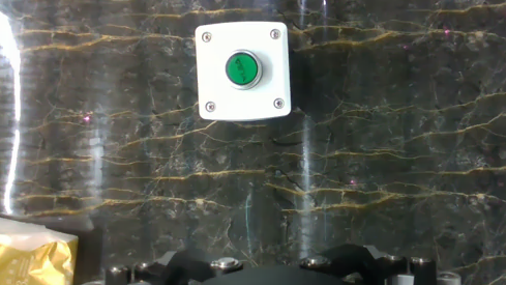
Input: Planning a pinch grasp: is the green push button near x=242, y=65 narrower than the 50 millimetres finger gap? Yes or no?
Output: yes
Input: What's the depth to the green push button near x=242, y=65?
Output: 336 millimetres, roughly.
